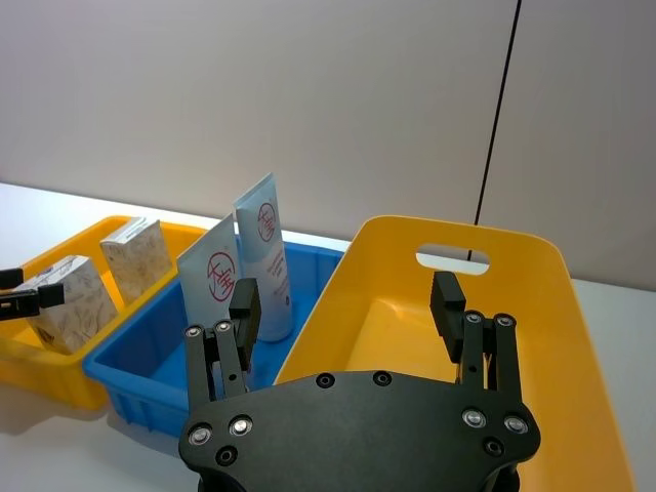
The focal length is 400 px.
- How far does the spot at pixel 420,274 lie from the point of view of this shot?
- around 18.1 inches
- Could you figure out which of the spot at pixel 527,77 and the spot at pixel 576,458 is farther away?
- the spot at pixel 527,77
- What's the range from the camera to the spot at pixel 528,144?
- around 18.1 inches
- From this vantage point, how far off is the spot at pixel 275,44?
- around 19.6 inches
- distance from camera to the spot at pixel 257,29?
- around 19.5 inches
